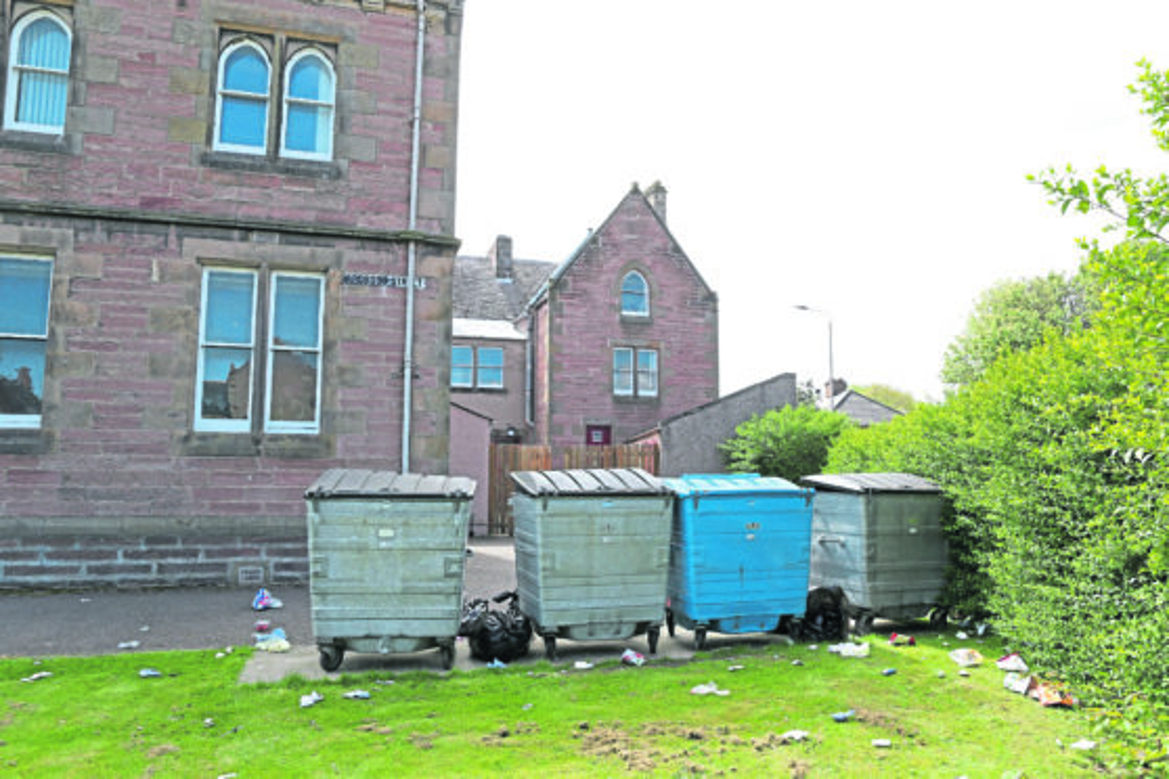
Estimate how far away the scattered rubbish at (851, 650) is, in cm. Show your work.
Edge pixels: (827, 649), (870, 650)
Actual span ≈ 39.2 cm
Span in pixels = sqrt((870 - 827)^2 + (650 - 649)^2) = 43 px
Focal length ≈ 760 px
Distance = focal length * actual span / span in pixels = 760 * 39.2 / 43 = 692.8 cm
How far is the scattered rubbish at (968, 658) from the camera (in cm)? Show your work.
Edge pixels: (949, 658), (984, 658)
Actual span ≈ 30.4 cm
Span in pixels = 984 - 949 = 35 px
Distance = focal length * actual span / span in pixels = 760 * 30.4 / 35 = 660.1 cm
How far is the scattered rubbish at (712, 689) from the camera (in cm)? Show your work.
Edge pixels: (690, 690), (730, 691)
Actual span ≈ 30.4 cm
Span in pixels = sqrt((730 - 690)^2 + (691 - 690)^2) = 40 px
Distance = focal length * actual span / span in pixels = 760 * 30.4 / 40 = 577.6 cm
